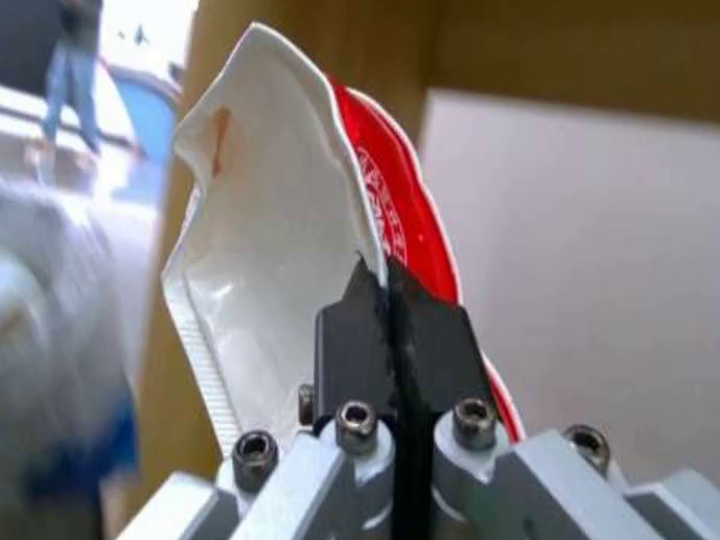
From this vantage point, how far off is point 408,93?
735 millimetres
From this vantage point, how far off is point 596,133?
886 millimetres
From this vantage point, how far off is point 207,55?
534 millimetres
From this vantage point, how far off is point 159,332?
563 millimetres
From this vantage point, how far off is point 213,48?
537 millimetres
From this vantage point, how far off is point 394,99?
726 millimetres
